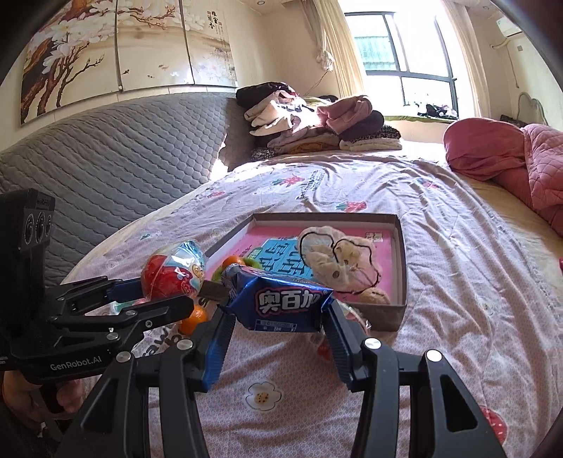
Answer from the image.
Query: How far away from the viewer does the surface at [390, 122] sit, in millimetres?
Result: Approximately 2140 millimetres.
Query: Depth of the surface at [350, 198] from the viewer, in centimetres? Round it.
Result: Approximately 51 centimetres.
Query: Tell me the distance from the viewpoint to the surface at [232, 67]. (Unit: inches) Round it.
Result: Approximately 58 inches.
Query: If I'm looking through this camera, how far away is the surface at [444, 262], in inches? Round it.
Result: Approximately 10 inches.
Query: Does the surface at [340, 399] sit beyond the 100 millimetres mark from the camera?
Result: Yes.
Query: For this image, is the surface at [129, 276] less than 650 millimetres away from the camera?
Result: Yes.
